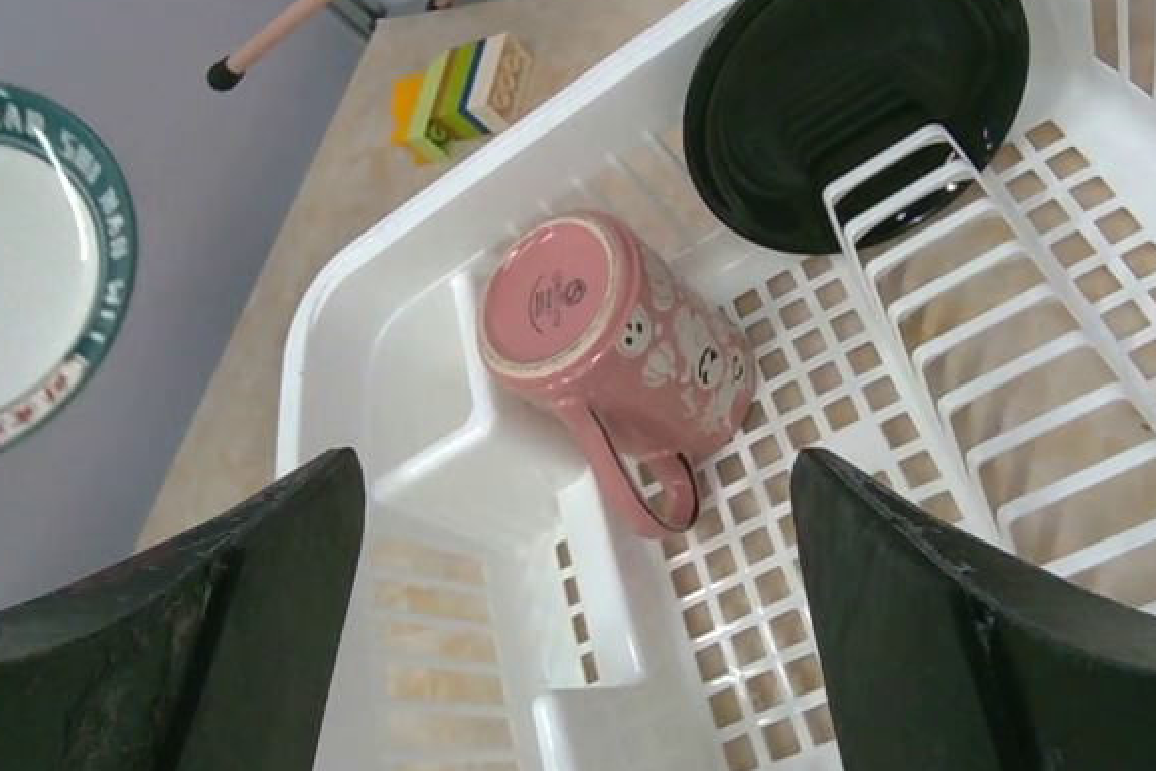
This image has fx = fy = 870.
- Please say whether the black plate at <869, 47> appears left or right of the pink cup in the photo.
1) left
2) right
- 2
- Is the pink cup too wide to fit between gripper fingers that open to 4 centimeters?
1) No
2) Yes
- 2
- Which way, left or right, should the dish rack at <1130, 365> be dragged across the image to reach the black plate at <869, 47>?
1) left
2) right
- 1
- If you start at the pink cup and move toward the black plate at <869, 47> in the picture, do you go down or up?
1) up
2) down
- 1
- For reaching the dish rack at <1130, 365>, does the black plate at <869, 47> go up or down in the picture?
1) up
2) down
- 2
